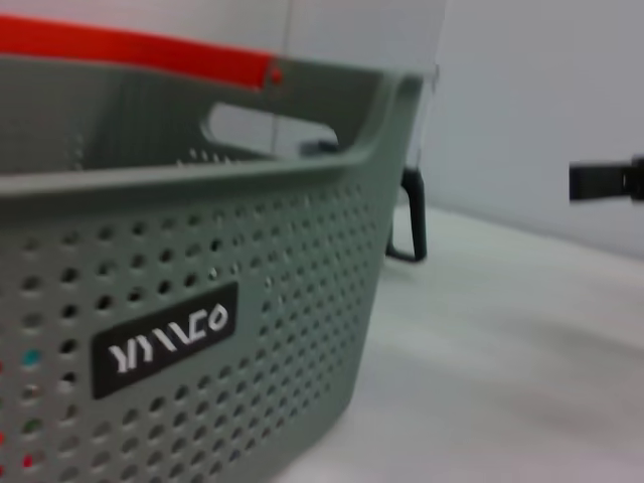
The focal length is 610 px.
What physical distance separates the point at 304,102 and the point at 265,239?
0.175 m

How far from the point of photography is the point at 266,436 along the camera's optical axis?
26.1cm

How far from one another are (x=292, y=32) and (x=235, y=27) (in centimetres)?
7.9

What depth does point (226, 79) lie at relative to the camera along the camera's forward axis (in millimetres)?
401

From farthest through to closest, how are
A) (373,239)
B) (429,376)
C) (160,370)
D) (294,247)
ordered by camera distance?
(429,376), (373,239), (294,247), (160,370)

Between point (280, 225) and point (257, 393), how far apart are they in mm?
69

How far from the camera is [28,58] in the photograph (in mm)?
383

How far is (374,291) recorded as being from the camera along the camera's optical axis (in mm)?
320

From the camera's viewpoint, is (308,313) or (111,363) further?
(308,313)

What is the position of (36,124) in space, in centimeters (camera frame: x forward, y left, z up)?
(39.7, 17.9, 7.8)

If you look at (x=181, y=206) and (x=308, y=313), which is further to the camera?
(x=308, y=313)

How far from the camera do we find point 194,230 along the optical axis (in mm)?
186

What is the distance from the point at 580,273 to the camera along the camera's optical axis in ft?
2.283

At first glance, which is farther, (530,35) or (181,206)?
(530,35)

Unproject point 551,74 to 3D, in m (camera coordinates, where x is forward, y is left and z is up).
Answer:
(0.829, -0.317, 0.229)

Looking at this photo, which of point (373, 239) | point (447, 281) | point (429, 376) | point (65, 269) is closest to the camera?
point (65, 269)

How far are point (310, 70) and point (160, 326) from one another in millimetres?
226

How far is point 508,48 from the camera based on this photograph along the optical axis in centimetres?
85.3

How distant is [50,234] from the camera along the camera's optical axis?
0.486 feet

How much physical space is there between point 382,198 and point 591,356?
0.912 feet

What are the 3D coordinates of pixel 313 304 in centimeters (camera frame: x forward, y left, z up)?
(26.2, 0.1, -2.5)

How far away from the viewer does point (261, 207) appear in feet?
0.695

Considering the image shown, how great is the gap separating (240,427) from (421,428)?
14.5 centimetres
